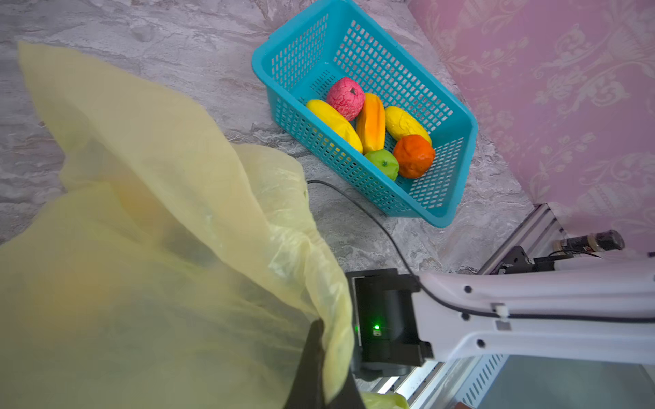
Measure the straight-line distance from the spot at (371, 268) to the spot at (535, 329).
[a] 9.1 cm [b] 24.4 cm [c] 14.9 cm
[b]
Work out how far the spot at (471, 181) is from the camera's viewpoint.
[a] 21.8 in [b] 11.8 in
[a]
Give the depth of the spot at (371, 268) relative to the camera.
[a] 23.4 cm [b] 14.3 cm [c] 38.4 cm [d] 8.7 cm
[c]
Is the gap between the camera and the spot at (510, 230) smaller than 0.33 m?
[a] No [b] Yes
[a]
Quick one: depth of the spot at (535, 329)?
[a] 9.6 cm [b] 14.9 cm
[b]
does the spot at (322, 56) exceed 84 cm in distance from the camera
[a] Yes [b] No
[b]
